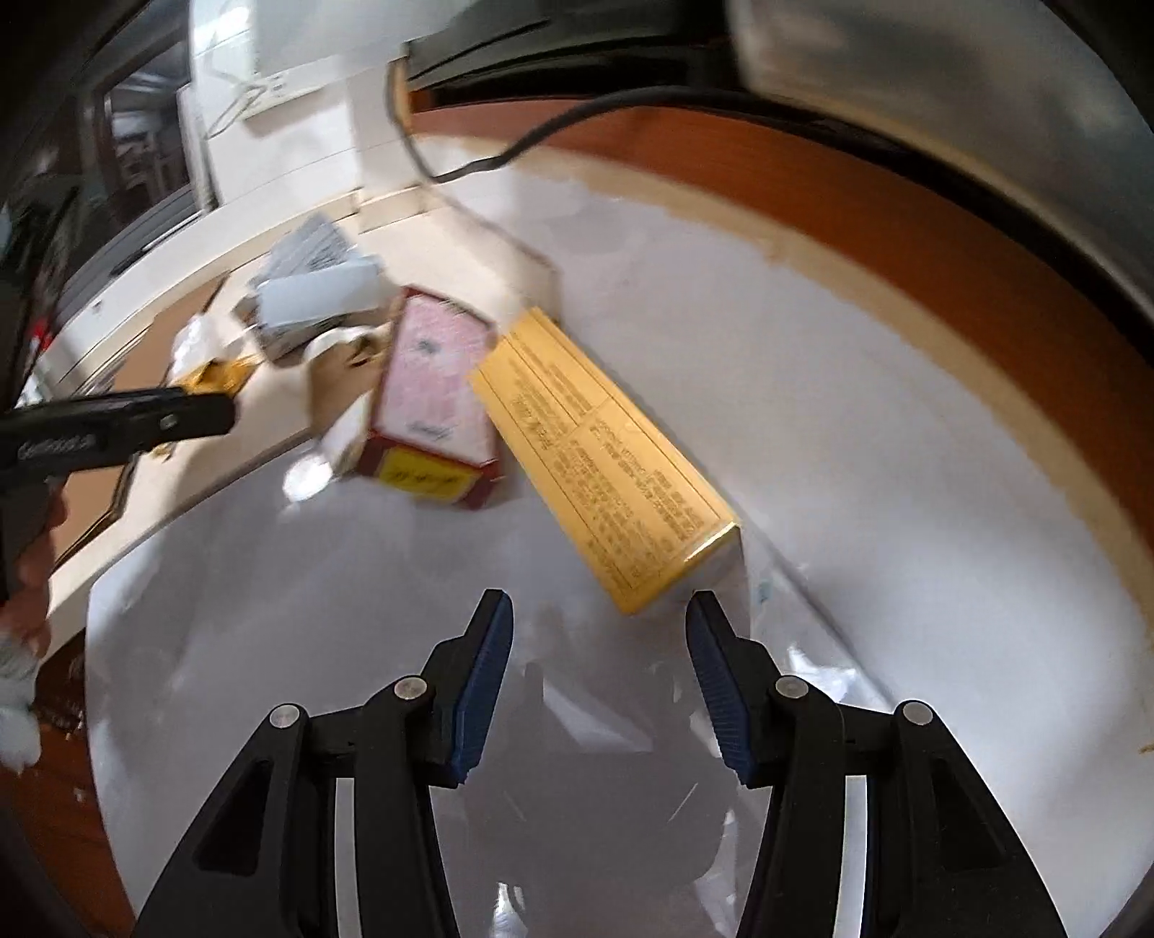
How far from the camera would you say the golden yellow box near (639, 512) is (meters)? Tell me briefly.
=> About 0.108 m from the camera.
Can I get the width of the golden yellow box near (639, 512) (meters)? Answer in a sentence.
=> That'd be about 0.034 m.
